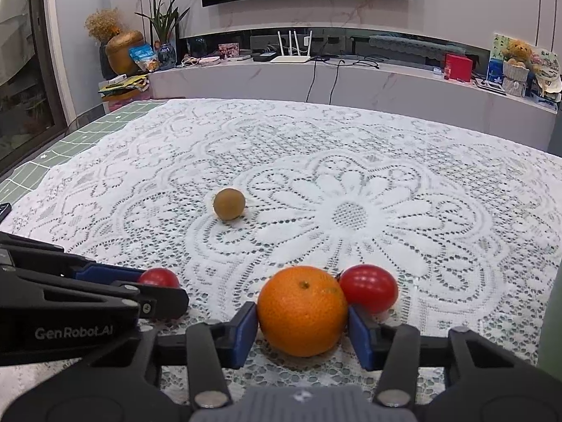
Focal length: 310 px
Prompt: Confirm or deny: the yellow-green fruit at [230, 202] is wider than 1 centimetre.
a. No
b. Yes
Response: b

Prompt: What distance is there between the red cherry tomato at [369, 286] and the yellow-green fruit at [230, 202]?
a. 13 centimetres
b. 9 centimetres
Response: a

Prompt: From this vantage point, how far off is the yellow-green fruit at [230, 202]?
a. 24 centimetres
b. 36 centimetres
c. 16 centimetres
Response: a

